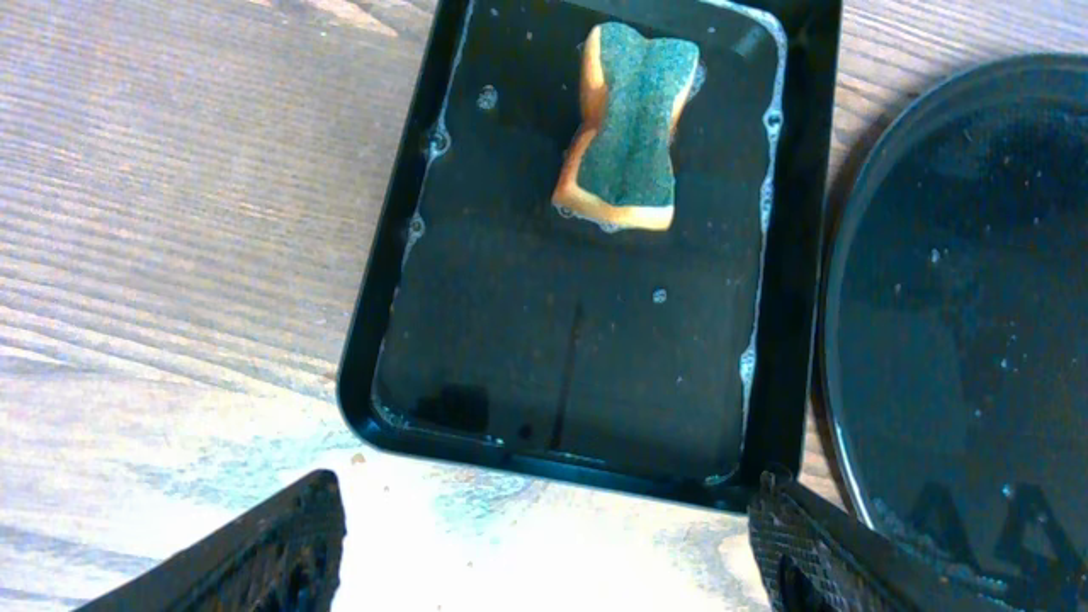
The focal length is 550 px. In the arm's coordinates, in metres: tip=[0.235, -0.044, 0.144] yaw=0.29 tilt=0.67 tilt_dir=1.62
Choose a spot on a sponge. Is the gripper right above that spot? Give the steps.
Sponge: pixel (617, 181)
Going straight down, the gripper lands at: (481, 451)
Offset right in the picture ≈ 0.054 m
Offset up in the picture ≈ 0.118 m
Picture right, in the arm's axes = (cos(yaw), sin(yaw)) = (cos(0.29), sin(0.29)) = (0.958, 0.286)
Picture up, in the arm's axes = (-sin(yaw), cos(yaw)) = (-0.286, 0.958)
Move = offset right × picture right + offset up × picture up = 0.054 × (0.958, 0.286) + 0.118 × (-0.286, 0.958) = (0.018, 0.128) m
Target = tip + move = (0.235, -0.044) + (0.018, 0.128) = (0.253, 0.084) m
Distance to move = √(0.018² + 0.128²) = 0.129 m
Lined up (within 0.02 m)? 0.129 ≥ 0.02, so no
